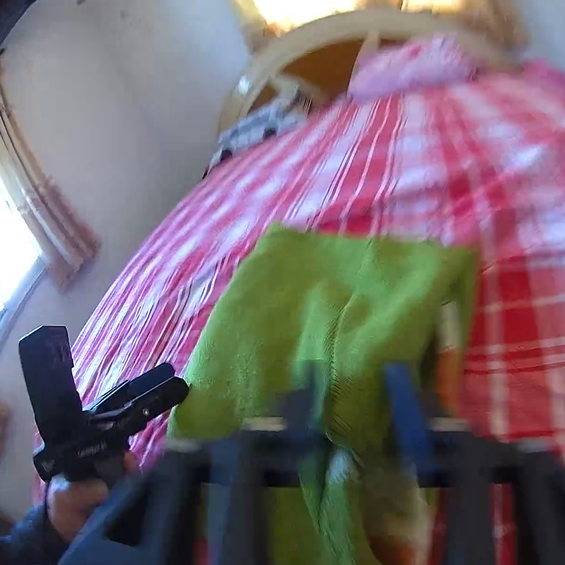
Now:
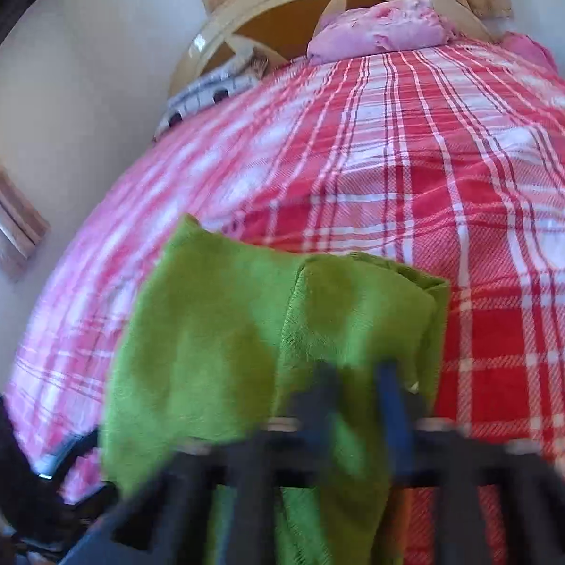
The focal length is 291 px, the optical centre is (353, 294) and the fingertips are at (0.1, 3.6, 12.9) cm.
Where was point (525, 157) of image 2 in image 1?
[535, 170]
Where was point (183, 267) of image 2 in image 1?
[279, 252]
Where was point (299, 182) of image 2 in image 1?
[360, 199]
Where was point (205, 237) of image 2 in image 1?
[293, 231]
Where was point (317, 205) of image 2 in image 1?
[377, 215]
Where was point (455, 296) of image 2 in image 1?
[482, 267]
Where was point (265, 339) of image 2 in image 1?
[343, 296]
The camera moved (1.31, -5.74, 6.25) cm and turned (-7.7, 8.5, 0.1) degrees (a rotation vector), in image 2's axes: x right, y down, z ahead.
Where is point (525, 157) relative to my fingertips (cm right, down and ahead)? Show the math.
Same point in image 1: (535, 170)
Lens distortion: too large to triangulate
Depth ~ 22.4 cm
Right of the camera ~ 16.8 cm
Down from the camera ~ -13.3 cm
From the fingertips = (right, down, depth) - fingertips = (16.8, -13.3, 22.4) - (0.1, 3.6, 12.9) = (16.7, -16.9, 9.5) cm
Would closing now pinch that exact spot? no
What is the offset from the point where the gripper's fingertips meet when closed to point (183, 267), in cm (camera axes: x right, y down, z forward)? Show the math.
Same point in image 1: (279, 252)
Lens distortion: significant, but it mostly cancels in the depth
With the camera's turn undone = (279, 252) rotated by (7.7, -8.5, -0.1) degrees = (228, 208)
Disparity in y = 208 - 267 = -59 px
Pixels from centre = 208 - 294 = -86 px
Depth = (focal length * move down - pixels from centre * move ahead) / disparity = (291 * (-5.74) - (-86) * 6.25) / (-59) = (-1670.34 - (-537.5)) / (-59) = -1132.84 / (-59) = 19.2 cm
Right of the camera ~ -12.8 cm
Down from the camera ~ -2.0 cm
From the fingertips = (right, down, depth) - fingertips = (-12.8, -2.0, 19.2) - (0.1, 3.6, 12.9) = (-12.9, -5.6, 6.3) cm
Would closing now pinch that exact spot? no
